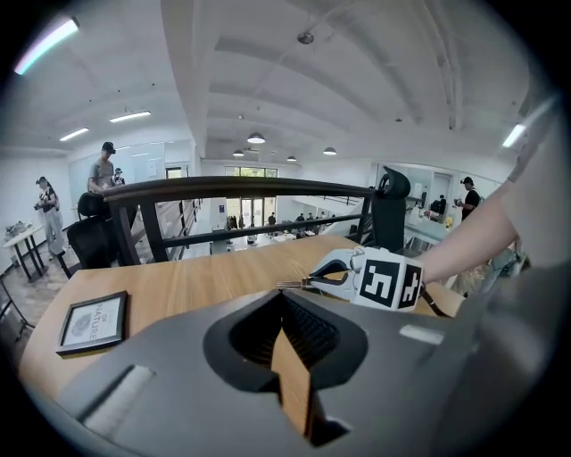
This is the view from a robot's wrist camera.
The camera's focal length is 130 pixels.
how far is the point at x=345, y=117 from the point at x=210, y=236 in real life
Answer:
599.0 centimeters.
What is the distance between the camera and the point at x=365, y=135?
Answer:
452.3 centimeters.
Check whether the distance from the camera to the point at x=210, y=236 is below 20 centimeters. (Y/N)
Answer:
N.
